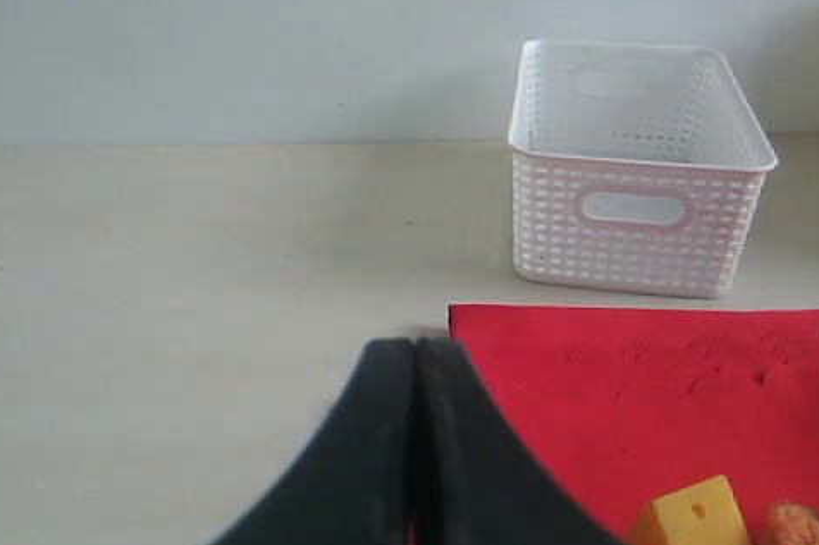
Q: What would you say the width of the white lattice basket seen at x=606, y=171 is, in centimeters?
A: Around 13.4 centimeters.
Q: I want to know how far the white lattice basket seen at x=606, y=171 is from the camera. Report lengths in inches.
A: Around 18.6 inches.
